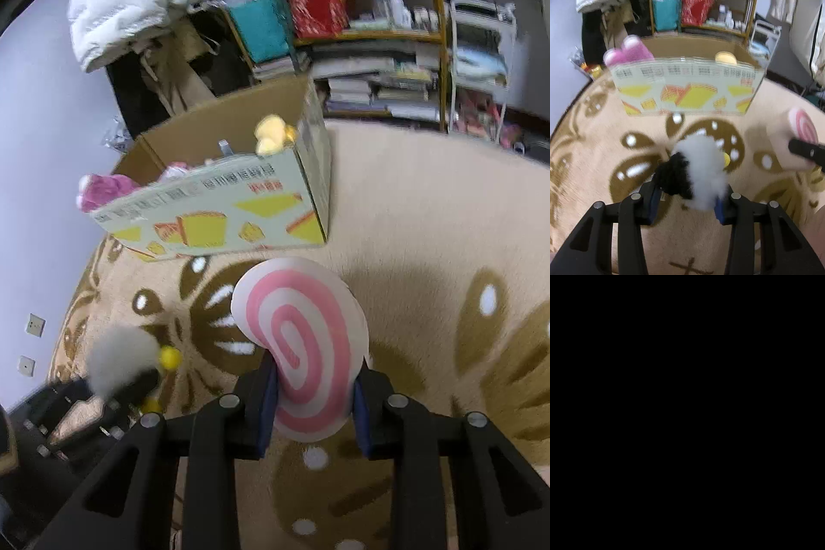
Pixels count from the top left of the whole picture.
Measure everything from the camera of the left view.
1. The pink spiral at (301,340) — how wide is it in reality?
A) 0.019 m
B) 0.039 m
B
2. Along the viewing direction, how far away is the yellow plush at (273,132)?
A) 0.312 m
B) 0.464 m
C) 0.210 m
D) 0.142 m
C
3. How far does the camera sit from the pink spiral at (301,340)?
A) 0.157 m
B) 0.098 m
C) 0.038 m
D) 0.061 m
B
